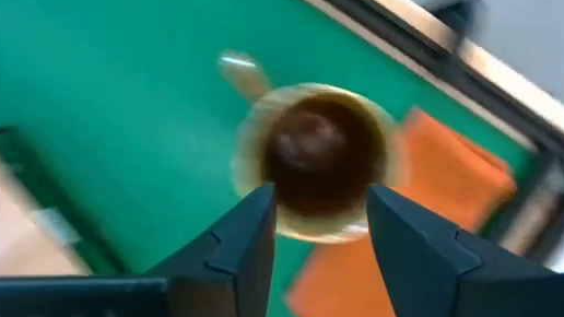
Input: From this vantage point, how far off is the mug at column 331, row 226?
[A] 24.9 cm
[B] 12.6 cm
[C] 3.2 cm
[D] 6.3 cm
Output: A
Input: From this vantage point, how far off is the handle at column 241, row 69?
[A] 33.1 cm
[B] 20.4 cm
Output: A
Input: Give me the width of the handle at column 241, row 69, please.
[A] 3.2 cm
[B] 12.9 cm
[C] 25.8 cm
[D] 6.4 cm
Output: A
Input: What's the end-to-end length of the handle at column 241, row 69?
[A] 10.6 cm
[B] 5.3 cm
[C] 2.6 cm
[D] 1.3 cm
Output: B
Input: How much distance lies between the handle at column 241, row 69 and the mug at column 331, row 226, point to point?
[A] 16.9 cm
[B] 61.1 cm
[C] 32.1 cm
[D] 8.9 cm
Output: A
